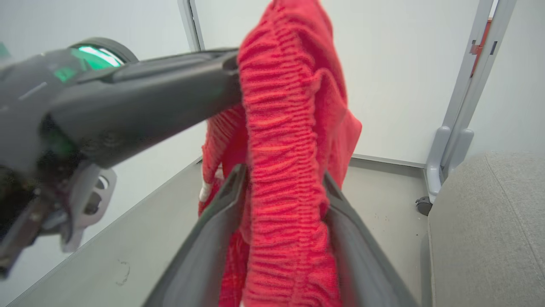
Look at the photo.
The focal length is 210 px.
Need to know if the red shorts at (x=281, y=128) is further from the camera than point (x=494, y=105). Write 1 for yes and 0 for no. 0
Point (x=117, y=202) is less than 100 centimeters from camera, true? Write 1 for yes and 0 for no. 1
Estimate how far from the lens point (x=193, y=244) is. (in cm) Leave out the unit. 6.6
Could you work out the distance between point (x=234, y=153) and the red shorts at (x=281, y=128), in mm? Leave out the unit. 51
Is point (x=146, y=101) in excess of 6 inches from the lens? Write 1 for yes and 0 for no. 0
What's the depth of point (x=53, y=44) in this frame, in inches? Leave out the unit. 18.8
